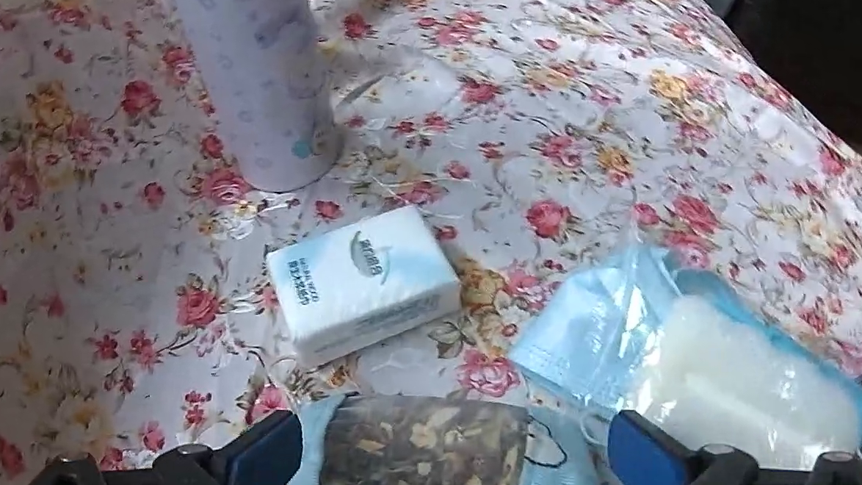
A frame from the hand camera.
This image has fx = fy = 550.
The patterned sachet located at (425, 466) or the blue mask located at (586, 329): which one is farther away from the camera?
The blue mask sits farther back.
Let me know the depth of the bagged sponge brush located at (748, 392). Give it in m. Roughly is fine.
I'd say 0.16 m.
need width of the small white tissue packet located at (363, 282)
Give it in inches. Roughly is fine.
Maybe 3 in.
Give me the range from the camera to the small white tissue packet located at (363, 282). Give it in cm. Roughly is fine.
Around 22 cm.
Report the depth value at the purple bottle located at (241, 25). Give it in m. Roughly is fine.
Roughly 0.20 m.
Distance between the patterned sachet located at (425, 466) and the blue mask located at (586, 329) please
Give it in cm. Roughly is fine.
8 cm
